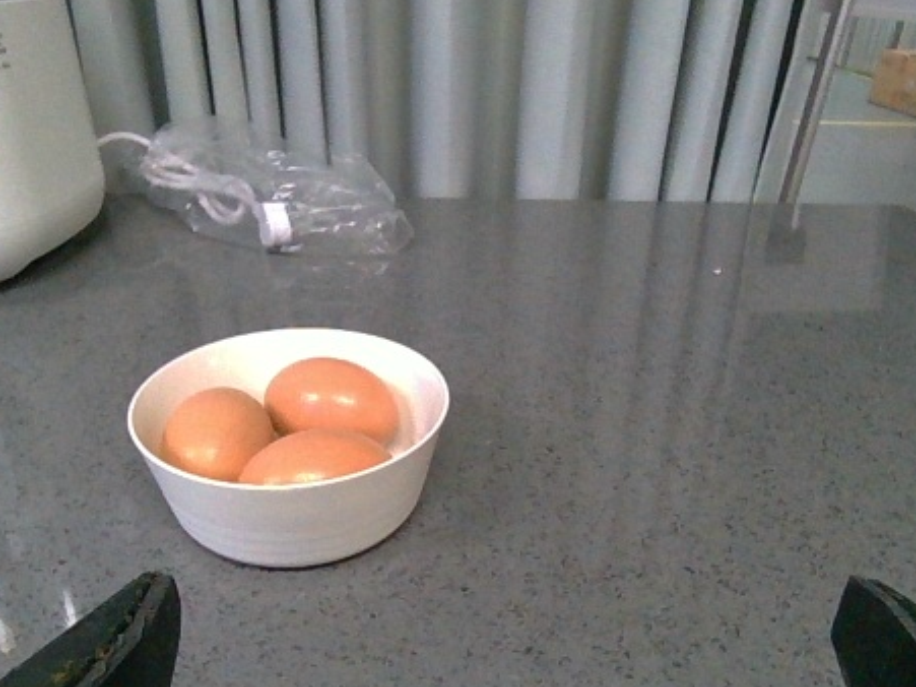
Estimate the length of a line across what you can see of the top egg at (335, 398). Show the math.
True span ≈ 5.3 cm
Edges: (267, 391), (394, 404)
Apparent span = √((394 − 267)² + (404 − 391)²) = 128 px
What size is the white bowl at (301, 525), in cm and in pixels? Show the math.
True span ≈ 10.7 cm
Edges: (137, 447), (433, 447)
Apparent span = 433 − 137 = 296 px
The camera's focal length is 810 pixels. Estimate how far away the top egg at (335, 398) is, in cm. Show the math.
Distance from the camera = focal length × true span ÷ apparent span = 810 × 5.3 ÷ 128 = 33.5 cm
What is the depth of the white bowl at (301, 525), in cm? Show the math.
Distance from the camera = focal length × true span ÷ apparent span = 810 × 10.7 ÷ 296 = 29.3 cm
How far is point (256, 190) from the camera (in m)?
0.593
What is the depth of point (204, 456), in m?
0.291
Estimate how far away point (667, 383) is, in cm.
42.1
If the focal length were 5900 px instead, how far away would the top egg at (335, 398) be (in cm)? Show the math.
Distance from the camera = focal length × true span ÷ apparent span = 5900 × 5.3 ÷ 128 = 244.3 cm
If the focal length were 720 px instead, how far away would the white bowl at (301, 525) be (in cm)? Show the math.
Distance from the camera = focal length × true span ÷ apparent span = 720 × 10.7 ÷ 296 = 26.0 cm
